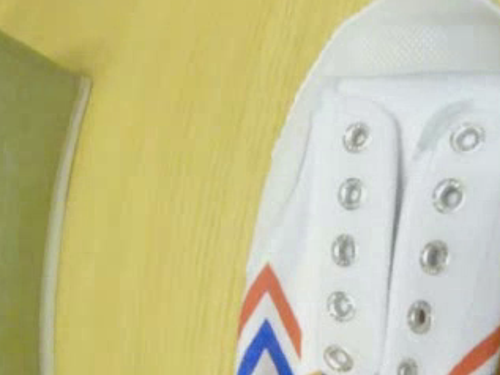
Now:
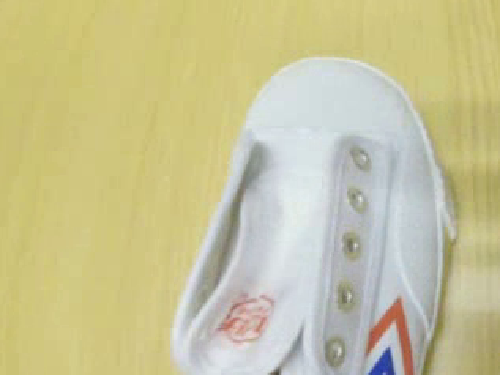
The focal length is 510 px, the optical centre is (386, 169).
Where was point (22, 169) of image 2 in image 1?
[270, 111]
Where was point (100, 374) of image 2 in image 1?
out of view
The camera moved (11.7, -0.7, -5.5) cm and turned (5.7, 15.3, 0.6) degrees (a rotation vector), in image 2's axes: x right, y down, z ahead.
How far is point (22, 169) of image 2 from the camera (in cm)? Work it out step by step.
Same point in image 1: (270, 111)
Lens distortion: too large to triangulate
Estimated depth ≈ 25.5 cm
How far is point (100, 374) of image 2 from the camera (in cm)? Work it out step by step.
Same point in image 1: out of view, so can't triangulate
Estimated depth ≈ 19.9 cm
